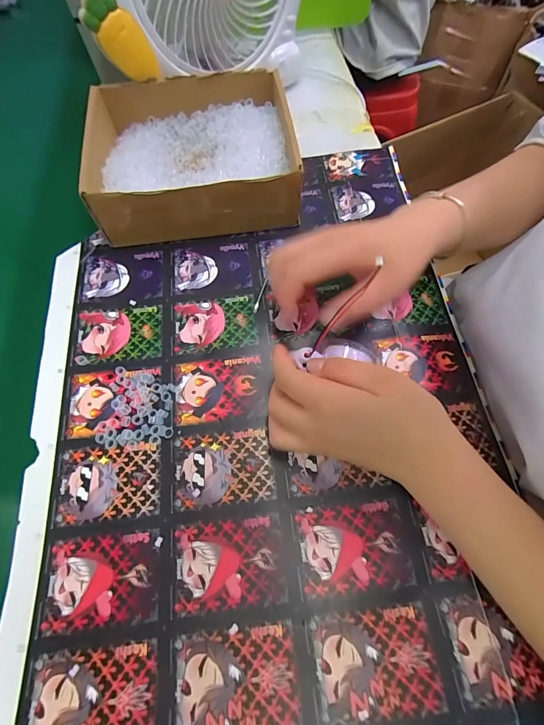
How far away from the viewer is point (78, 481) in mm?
284

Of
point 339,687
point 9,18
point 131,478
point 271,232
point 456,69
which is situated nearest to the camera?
point 339,687

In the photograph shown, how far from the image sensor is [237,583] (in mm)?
259

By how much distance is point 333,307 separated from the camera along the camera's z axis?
265 millimetres

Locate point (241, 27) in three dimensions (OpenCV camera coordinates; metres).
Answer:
(-0.037, -0.398, 0.387)

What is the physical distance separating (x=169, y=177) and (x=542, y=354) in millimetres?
394

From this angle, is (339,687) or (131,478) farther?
(131,478)

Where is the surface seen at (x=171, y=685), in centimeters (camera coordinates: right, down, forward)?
(-6.6, 20.9, 23.8)

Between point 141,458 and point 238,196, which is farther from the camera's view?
point 238,196

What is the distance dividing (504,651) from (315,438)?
18.6 centimetres

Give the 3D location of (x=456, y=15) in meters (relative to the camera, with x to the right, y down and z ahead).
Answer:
(0.551, -1.047, 0.991)

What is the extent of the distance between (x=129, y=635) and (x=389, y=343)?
0.30 m

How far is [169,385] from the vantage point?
12.17 inches

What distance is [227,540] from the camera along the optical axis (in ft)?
0.88

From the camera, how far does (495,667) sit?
23.9cm

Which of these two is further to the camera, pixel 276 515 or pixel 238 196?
pixel 238 196

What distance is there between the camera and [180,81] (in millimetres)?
367

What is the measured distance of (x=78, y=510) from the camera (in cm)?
27.6

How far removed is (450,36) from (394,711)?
1539mm

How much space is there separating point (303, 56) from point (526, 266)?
1.622 feet

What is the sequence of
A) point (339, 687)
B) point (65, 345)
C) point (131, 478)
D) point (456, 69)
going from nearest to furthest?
point (339, 687) < point (131, 478) < point (65, 345) < point (456, 69)

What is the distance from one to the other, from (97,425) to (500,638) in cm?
33.3

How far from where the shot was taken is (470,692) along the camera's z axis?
235mm
